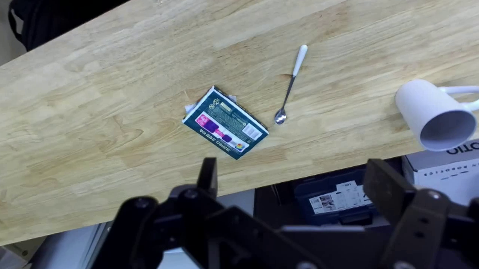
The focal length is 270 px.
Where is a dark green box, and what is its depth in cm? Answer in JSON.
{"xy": [224, 123], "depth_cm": 58.8}
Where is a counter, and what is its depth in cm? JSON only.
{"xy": [94, 131], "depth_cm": 67.2}
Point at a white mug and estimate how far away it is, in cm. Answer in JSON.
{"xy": [415, 108], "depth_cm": 47.5}
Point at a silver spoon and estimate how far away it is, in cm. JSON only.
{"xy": [290, 86], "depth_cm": 55.3}
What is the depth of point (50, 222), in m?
0.918
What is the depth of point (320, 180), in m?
0.998
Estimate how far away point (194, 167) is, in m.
0.712
